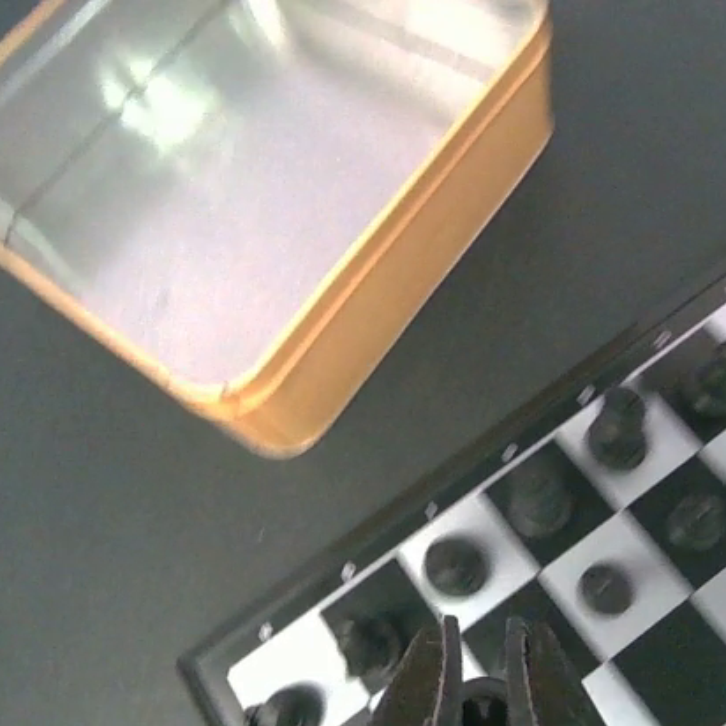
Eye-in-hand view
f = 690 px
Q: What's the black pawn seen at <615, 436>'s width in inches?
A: 0.6 inches, roughly.
